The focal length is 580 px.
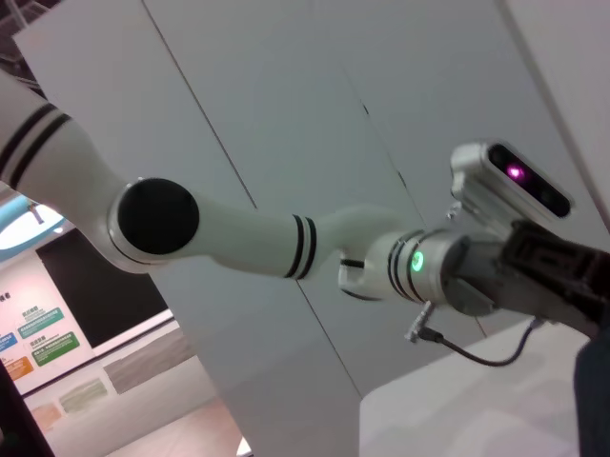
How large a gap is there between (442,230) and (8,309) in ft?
12.858

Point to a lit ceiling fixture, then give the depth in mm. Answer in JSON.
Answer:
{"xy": [24, 224], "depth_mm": 3485}

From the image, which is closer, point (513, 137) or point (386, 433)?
point (386, 433)

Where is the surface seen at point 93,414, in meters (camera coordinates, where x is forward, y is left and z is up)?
(3.492, 1.304, -1.107)

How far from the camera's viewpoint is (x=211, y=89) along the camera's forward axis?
1.419 meters

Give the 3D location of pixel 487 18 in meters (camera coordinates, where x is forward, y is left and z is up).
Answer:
(1.283, -0.388, 0.468)

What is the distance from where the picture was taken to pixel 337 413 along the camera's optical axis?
1515 millimetres

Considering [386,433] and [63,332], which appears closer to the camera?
[386,433]

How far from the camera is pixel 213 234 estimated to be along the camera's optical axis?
1.423ft

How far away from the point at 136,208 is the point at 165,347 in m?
3.162

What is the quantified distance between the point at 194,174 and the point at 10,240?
2.573 meters

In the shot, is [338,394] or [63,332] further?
[63,332]

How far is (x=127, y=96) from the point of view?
1449mm

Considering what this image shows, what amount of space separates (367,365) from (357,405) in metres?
0.112

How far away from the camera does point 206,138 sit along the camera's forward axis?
144.0cm

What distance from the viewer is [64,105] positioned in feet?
4.839

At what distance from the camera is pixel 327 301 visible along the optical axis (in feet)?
4.807

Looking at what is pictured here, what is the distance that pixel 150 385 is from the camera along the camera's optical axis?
11.108 ft
